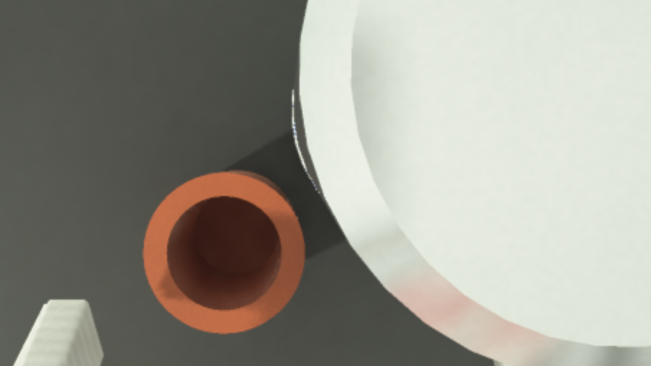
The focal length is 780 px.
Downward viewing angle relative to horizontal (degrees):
86
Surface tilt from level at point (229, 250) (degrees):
0
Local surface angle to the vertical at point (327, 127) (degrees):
45
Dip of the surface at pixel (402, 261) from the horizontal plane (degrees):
45
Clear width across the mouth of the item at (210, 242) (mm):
23
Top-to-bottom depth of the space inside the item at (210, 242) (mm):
37
